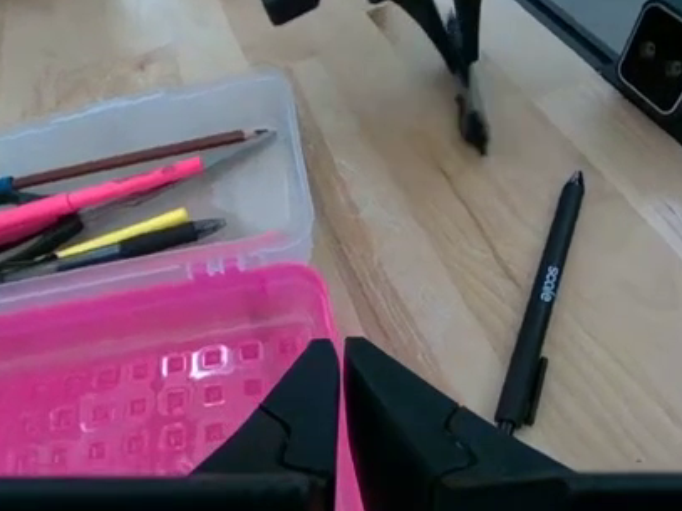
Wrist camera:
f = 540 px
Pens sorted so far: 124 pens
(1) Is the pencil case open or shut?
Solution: It's open
(2) At what distance from the camera does pixel <258, 287> appear? A rough figure will do.
Solution: About 24 centimeters
(3) Depth reading at the pink pen seen at <87, 200>? A rough figure will do.
Solution: About 29 centimeters
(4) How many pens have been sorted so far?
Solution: 124 pens
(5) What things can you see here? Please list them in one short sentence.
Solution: I can see a pencil case with a pink lid, several pens, a brown pencil, a wooden table and black gripper parts.
(6) What distance separates the yellow pen seen at <143, 228> from the camera? A rough figure will do.
Solution: About 29 centimeters
(7) What is the distance between the camera and the brown pencil seen at <138, 158>? A rough figure will do.
Solution: About 33 centimeters
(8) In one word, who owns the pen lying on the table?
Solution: Unknown
